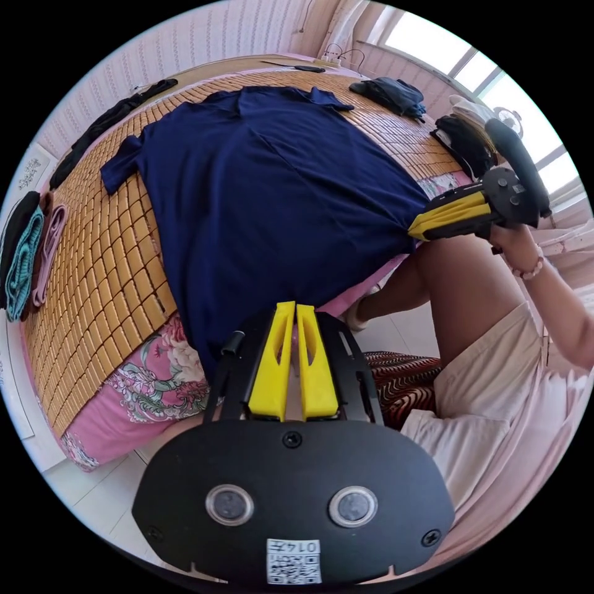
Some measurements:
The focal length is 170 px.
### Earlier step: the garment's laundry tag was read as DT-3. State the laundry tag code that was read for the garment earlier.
DT-3

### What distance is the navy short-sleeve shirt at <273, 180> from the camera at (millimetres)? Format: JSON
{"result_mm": 206}

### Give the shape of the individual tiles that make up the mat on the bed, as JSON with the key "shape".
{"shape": "rectangular"}

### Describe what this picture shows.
A dark blue short-sleeved shirt is spread on a bed covered by a bamboo mat, with folded clothes around the edges, while a seated person holds a gripper with yellow fingers at the shirt's hem and another such gripper is in the foreground.

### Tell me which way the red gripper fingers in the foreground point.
The foreground gripper's fingers are yellow, not red, and they point up, toward the top of the picture.

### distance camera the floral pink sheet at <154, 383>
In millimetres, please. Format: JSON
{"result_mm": 158}

